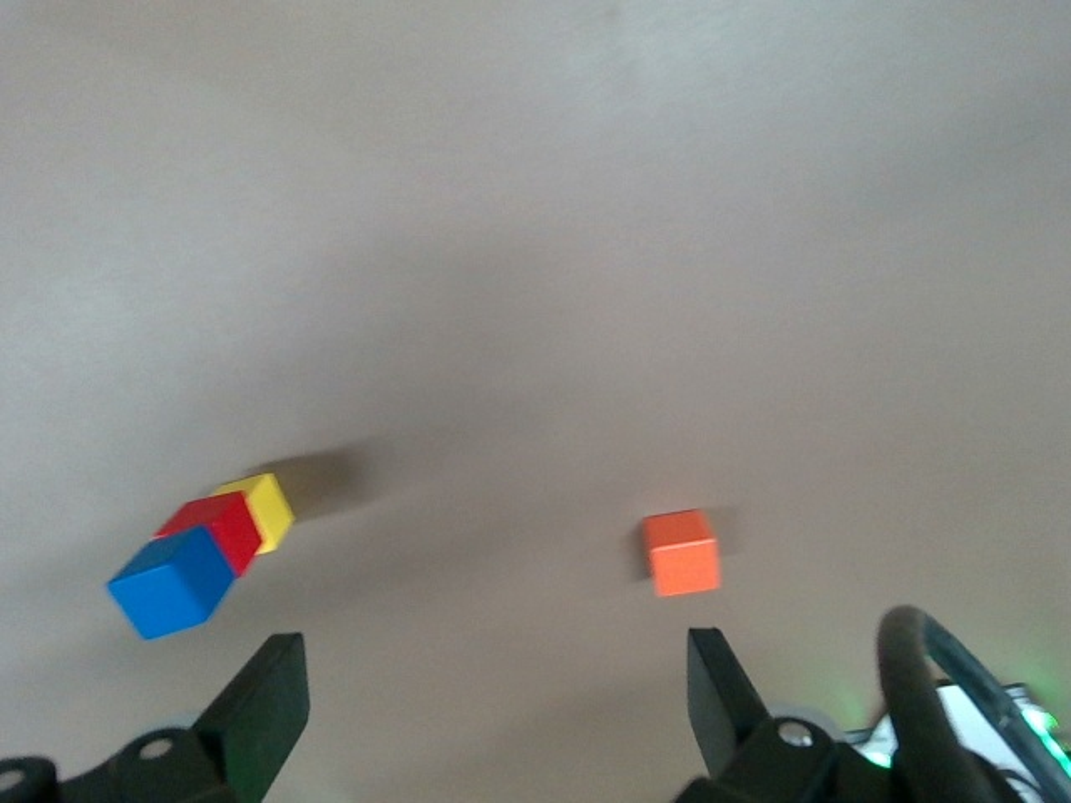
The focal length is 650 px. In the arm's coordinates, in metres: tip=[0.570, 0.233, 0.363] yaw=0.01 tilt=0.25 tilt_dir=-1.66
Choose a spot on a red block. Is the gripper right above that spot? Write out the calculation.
Red block: at (225, 514)
Where the gripper would land: (531, 314)
Error right in the image ≈ -0.223 m
Error up in the image ≈ -0.126 m
Image right, in the arm's axes = (cos(yaw), sin(yaw)) = (cos(0.01), sin(0.01)) = (1.000, 0.010)
Image up, in the arm's axes = (-sin(yaw), cos(yaw)) = (-0.010, 1.000)
Move = error right × image right + error up × image up = -0.223 × (1.000, 0.010) + (-0.126) × (-0.010, 1.000) = (-0.222, -0.128) m
Target = tip + move = (0.570, 0.233) + (-0.222, -0.128) = (0.348, 0.105) m
Length of the move = √((-0.222)² + (-0.128)²) = 0.256 m
Lined up (within 0.02 m)? 0.256 ≥ 0.02, so no
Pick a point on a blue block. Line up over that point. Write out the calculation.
Blue block: at (173, 584)
Where the gripper would land: (531, 314)
Error right in the image ≈ -0.228 m
Error up in the image ≈ -0.138 m
Image right, in the arm's axes = (cos(yaw), sin(yaw)) = (cos(0.01), sin(0.01)) = (1.000, 0.010)
Image up, in the arm's axes = (-sin(yaw), cos(yaw)) = (-0.010, 1.000)
Move = error right × image right + error up × image up = -0.228 × (1.000, 0.010) + (-0.138) × (-0.010, 1.000) = (-0.227, -0.140) m
Target = tip + move = (0.570, 0.233) + (-0.227, -0.140) = (0.343, 0.093) m
Length of the move = √((-0.227)² + (-0.140)²) = 0.267 m
Lined up before moving (within 0.02 m)? 0.267 ≥ 0.02, so no
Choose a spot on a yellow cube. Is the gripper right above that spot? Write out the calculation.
Yellow cube: at (273, 517)
Where the gripper would land: (531, 314)
Error right in the image ≈ -0.216 m
Error up in the image ≈ -0.161 m
Image right, in the arm's axes = (cos(yaw), sin(yaw)) = (cos(0.01), sin(0.01)) = (1.000, 0.010)
Image up, in the arm's axes = (-sin(yaw), cos(yaw)) = (-0.010, 1.000)
Move = error right × image right + error up × image up = -0.216 × (1.000, 0.010) + (-0.161) × (-0.010, 1.000) = (-0.214, -0.163) m
Target = tip + move = (0.570, 0.233) + (-0.214, -0.163) = (0.356, 0.070) m
Length of the move = √((-0.214)² + (-0.163)²) = 0.269 m
Lined up (within 0.02 m)? 0.269 ≥ 0.02, so no
